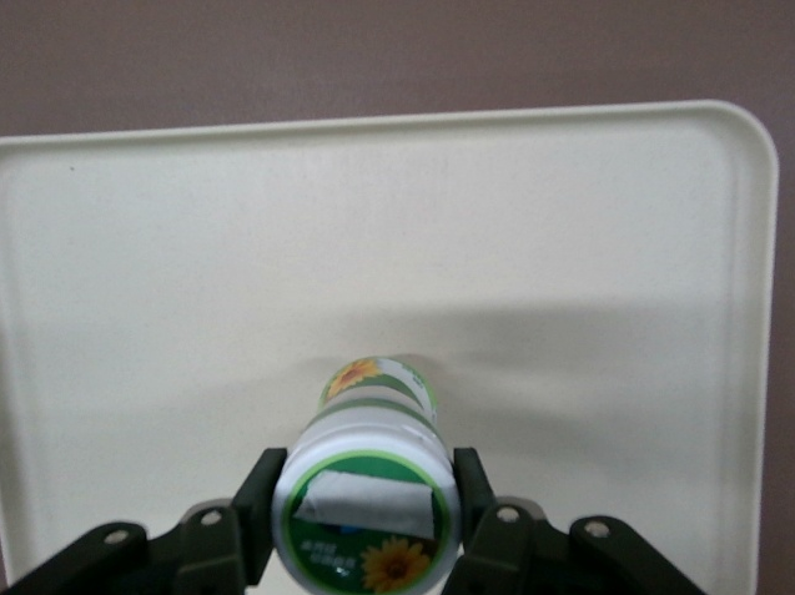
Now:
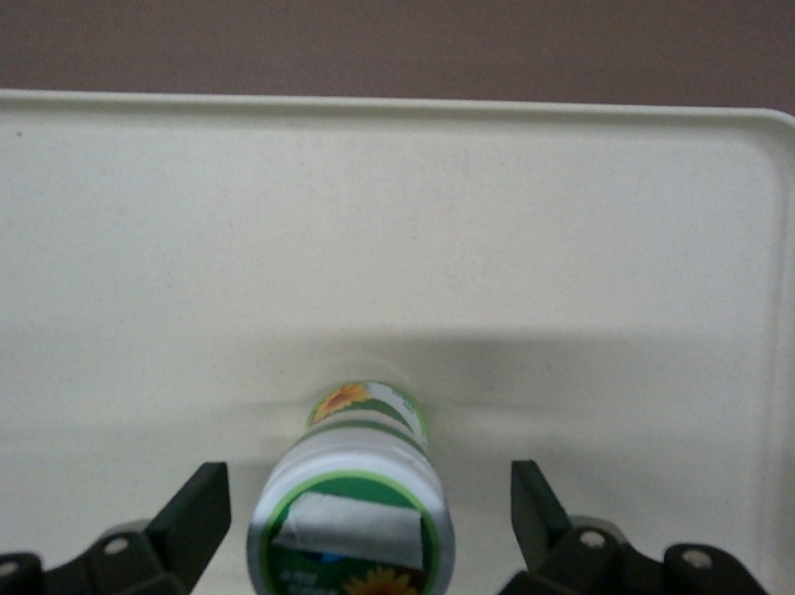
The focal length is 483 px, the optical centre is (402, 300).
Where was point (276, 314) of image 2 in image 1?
[292, 306]
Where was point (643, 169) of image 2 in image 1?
[603, 159]
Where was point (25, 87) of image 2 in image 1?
[74, 130]
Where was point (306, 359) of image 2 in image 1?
[320, 342]
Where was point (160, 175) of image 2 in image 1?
[188, 194]
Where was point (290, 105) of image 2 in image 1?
[291, 127]
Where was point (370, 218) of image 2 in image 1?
[365, 220]
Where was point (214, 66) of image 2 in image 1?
[225, 98]
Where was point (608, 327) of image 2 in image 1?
[578, 301]
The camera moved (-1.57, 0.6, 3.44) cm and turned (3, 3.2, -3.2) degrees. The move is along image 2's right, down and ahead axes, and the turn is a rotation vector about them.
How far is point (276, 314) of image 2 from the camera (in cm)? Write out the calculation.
In image 1: (292, 306)
Lens distortion: small
Without the rotation = (292, 306) rotated by (-3, -3.2, 3.2) degrees = (262, 325)
Parallax in x = 262 - 276 = -14 px
Pixels from centre = 262 - 402 = -140 px
Depth = (focal length * move right - pixels from centre * move ahead) / parallax = (483 * (-1.57) - (-140) * 3.44) / (-14) = (-758.31 - (-481.6)) / (-14) = -276.71 / (-14) = 19.8 cm
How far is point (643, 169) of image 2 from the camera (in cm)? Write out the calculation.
In image 1: (603, 159)
Lens distortion: small
Without the rotation = (603, 159) rotated by (-3, -3.2, 3.2) degrees = (576, 199)
Parallax in x = 576 - 643 = -67 px
Pixels from centre = 576 - 402 = 174 px
Depth = (focal length * move right - pixels from centre * move ahead) / parallax = (483 * (-1.57) - 174 * 3.44) / (-67) = (-758.31 - 598.56) / (-67) = -1356.87 / (-67) = 20.3 cm
